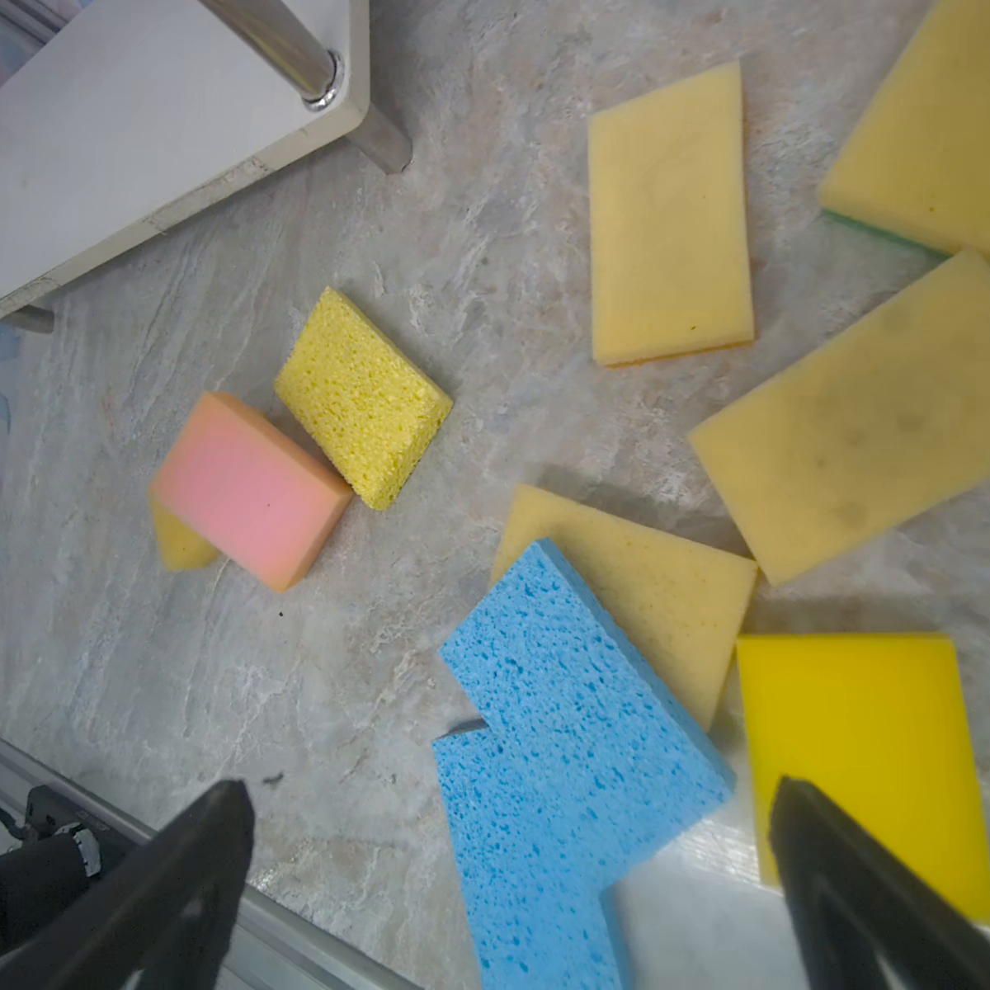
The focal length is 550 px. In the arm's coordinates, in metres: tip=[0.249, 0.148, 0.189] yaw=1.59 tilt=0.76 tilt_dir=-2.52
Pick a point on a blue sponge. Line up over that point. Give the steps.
Blue sponge: at (545, 933)
Going straight down, the gripper lands at: (683, 671)
Gap right in the image ≈ -0.069 m
Gap up in the image ≈ -0.117 m
Image right, in the arm's axes = (cos(yaw), sin(yaw)) = (cos(1.59), sin(1.59)) = (-0.019, 1.000)
Image up, in the arm's axes = (-sin(yaw), cos(yaw)) = (-1.000, -0.019)
Move = gap right × image right + gap up × image up = -0.069 × (-0.019, 1.000) + (-0.117) × (-1.000, -0.019) = (0.118, -0.067) m
Target = tip + move = (0.249, 0.148) + (0.118, -0.067) = (0.367, 0.081) m
Length of the move = √(0.118² + (-0.067)²) = 0.136 m
Lined up already (within 0.02 m)? 0.136 ≥ 0.02, so no
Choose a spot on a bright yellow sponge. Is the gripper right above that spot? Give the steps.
Bright yellow sponge: at (853, 703)
Going straight down, the gripper lands at: (683, 671)
Gap right in the image ≈ 0.060 m
Gap up in the image ≈ -0.006 m
Image right, in the arm's axes = (cos(yaw), sin(yaw)) = (cos(1.59), sin(1.59)) = (-0.019, 1.000)
Image up, in the arm's axes = (-sin(yaw), cos(yaw)) = (-1.000, -0.019)
Move = gap right × image right + gap up × image up = 0.060 × (-0.019, 1.000) + (-0.006) × (-1.000, -0.019) = (0.005, 0.060) m
Target = tip + move = (0.249, 0.148) + (0.005, 0.060) = (0.254, 0.208) m
Length of the move = √(0.005² + 0.060²) = 0.060 m
Lined up (within 0.02 m)? 0.060 ≥ 0.02, so no
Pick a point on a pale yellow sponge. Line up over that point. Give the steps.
Pale yellow sponge: at (364, 400)
Going straight down, the gripper lands at: (683, 671)
Gap right in the image ≈ -0.182 m
Gap up in the image ≈ 0.138 m
Image right, in the arm's axes = (cos(yaw), sin(yaw)) = (cos(1.59), sin(1.59)) = (-0.019, 1.000)
Image up, in the arm's axes = (-sin(yaw), cos(yaw)) = (-1.000, -0.019)
Move = gap right × image right + gap up × image up = -0.182 × (-0.019, 1.000) + 0.138 × (-1.000, -0.019) = (-0.135, -0.185) m
Target = tip + move = (0.249, 0.148) + (-0.135, -0.185) = (0.114, -0.037) m
Length of the move = √((-0.135)² + (-0.185)²) = 0.229 m
Lined up already (within 0.02 m)? 0.229 ≥ 0.02, so no
